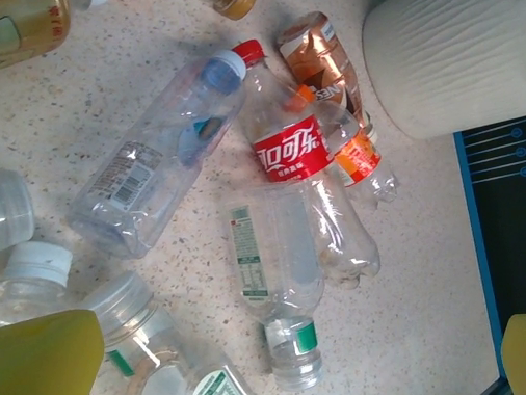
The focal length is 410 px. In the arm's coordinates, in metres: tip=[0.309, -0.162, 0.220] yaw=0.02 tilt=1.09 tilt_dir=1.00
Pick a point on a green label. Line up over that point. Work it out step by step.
Green label: at (252, 275)
Where the gripper would land: (35, 331)
Error right in the picture ≈ 0.132 m
Error up in the picture ≈ 0.042 m
Picture right, in the arm's axes = (cos(yaw), sin(yaw)) = (cos(0.02), sin(0.02)) = (1.000, 0.020)
Picture up, in the arm's axes = (-sin(yaw), cos(yaw)) = (-0.020, 1.000)
Move = error right · picture right + error up · picture up = 0.132 · (1.000, 0.020) + 0.042 · (-0.020, 1.000) = (0.131, 0.045) m
Goal = tip + move = (0.309, -0.162) + (0.131, 0.045) = (0.440, -0.117) m
Distance to move = √(0.131² + 0.045²) = 0.139 m
Lined up to begin with (within 0.02 m)? 0.139 ≥ 0.02, so no
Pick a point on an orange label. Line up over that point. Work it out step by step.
Orange label: at (359, 158)
Where the gripper would land: (35, 331)
Error right in the picture ≈ 0.247 m
Error up in the picture ≈ 0.171 m
Picture right, in the arm's axes = (cos(yaw), sin(yaw)) = (cos(0.02), sin(0.02)) = (1.000, 0.020)
Picture up, in the arm's axes = (-sin(yaw), cos(yaw)) = (-0.020, 1.000)
Move = error right · picture right + error up · picture up = 0.247 · (1.000, 0.020) + 0.171 · (-0.020, 1.000) = (0.244, 0.176) m
Goal = tip + move = (0.309, -0.162) + (0.244, 0.176) = (0.553, 0.014) m
Distance to move = √(0.244² + 0.176²) = 0.301 m
Lined up to begin with (within 0.02 m)? 0.301 ≥ 0.02, so no
